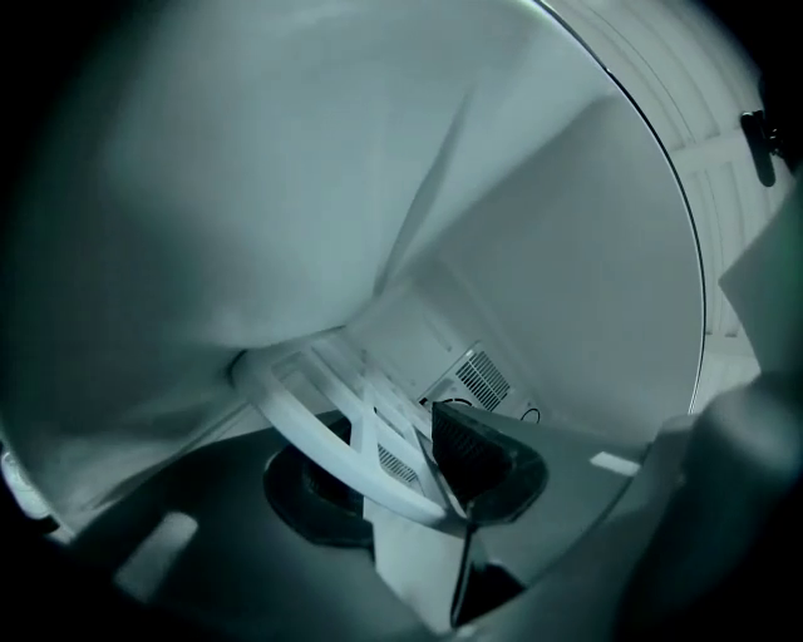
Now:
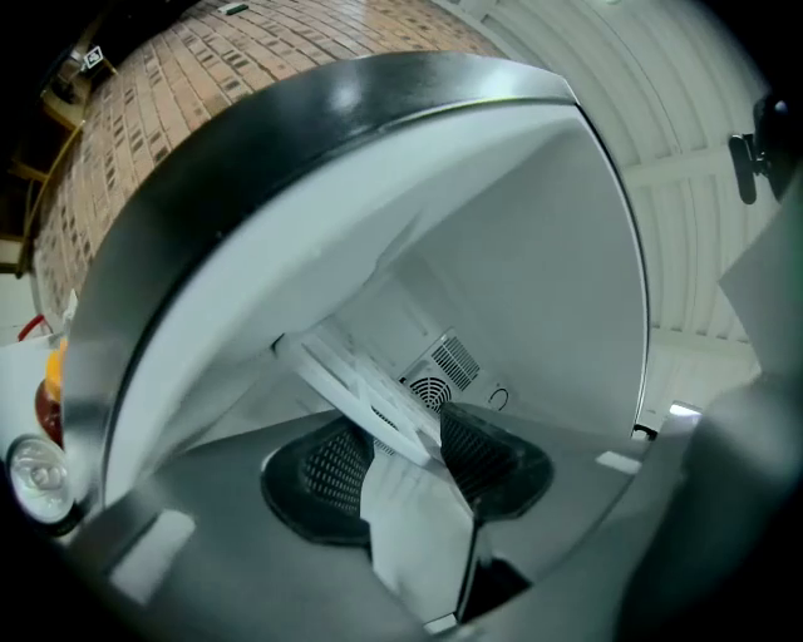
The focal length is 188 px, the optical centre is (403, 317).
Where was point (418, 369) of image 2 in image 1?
[441, 389]
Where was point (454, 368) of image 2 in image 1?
[482, 386]
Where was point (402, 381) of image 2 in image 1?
[422, 402]
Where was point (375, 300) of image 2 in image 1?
[392, 312]
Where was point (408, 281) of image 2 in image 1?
[428, 290]
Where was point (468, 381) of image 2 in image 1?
[497, 402]
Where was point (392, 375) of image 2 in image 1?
[411, 395]
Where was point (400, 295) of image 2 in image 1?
[420, 306]
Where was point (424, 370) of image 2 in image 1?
[448, 390]
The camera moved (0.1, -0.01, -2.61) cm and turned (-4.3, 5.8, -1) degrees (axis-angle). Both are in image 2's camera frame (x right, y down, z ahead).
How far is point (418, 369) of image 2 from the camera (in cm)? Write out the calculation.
Same point in image 1: (441, 389)
Lens distortion: small
Without the rotation = (441, 389) rotated by (4.3, -5.8, 1) degrees = (420, 373)
Shift in y = 373 - 369 = 4 px, too small to triangulate
Depth ≈ 25.3 cm
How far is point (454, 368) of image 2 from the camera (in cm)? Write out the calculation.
Same point in image 1: (482, 386)
Lens distortion: small
Without the rotation = (482, 386) rotated by (4.3, -5.8, 1) degrees = (458, 369)
Shift in x = 458 - 454 = 4 px, too small to triangulate
Depth ≈ 27.1 cm
